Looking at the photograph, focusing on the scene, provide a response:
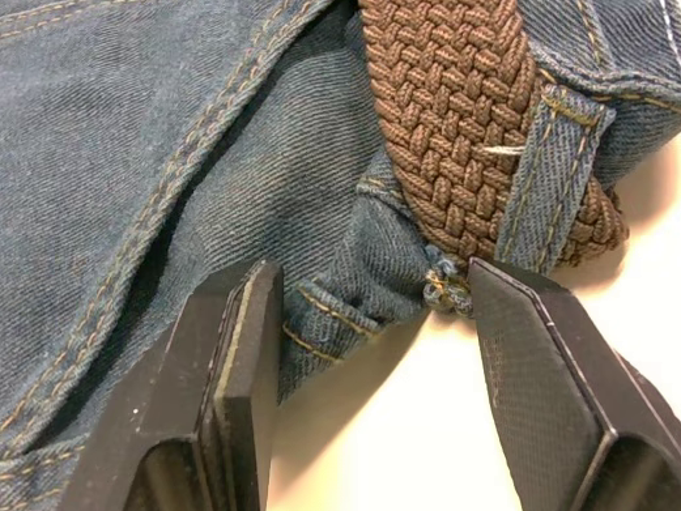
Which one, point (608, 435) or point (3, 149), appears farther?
point (3, 149)

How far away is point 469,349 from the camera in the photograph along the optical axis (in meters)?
0.103

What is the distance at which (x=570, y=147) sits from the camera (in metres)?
0.089

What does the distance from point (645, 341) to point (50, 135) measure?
136 millimetres

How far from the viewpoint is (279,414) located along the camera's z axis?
0.106m

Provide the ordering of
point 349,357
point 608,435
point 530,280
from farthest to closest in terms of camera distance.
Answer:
point 349,357, point 530,280, point 608,435

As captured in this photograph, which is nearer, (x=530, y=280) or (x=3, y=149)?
(x=530, y=280)

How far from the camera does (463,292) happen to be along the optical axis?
0.098 metres

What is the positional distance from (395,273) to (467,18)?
50 mm

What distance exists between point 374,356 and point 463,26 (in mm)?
66

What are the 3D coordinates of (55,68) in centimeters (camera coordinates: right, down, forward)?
(-7.3, -4.8, 13.2)

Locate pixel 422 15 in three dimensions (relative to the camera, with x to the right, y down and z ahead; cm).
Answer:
(1.6, -4.7, 9.9)

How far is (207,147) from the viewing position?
0.344 ft

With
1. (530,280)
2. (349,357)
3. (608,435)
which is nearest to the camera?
(608,435)

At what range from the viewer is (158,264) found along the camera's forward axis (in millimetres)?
105

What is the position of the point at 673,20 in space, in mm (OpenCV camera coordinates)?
(61, -43, 93)

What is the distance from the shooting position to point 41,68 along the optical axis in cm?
13.3

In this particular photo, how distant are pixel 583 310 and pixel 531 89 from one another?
4.3 cm

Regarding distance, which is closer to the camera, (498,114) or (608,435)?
(608,435)

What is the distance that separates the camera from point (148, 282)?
0.342 ft

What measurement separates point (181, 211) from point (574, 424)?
79mm

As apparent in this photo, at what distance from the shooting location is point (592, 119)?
0.087 m

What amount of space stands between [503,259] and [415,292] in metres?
0.018
